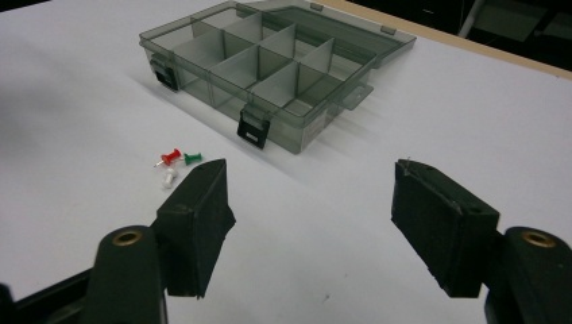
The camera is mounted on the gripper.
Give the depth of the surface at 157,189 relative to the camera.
21.2 centimeters.

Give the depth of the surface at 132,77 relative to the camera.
30.5 centimeters.

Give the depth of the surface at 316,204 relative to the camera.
21.1 centimeters.

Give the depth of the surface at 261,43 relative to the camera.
28.6 centimeters.

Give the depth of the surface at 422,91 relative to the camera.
31.6 centimeters.

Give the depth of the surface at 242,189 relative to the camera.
21.7 centimeters.

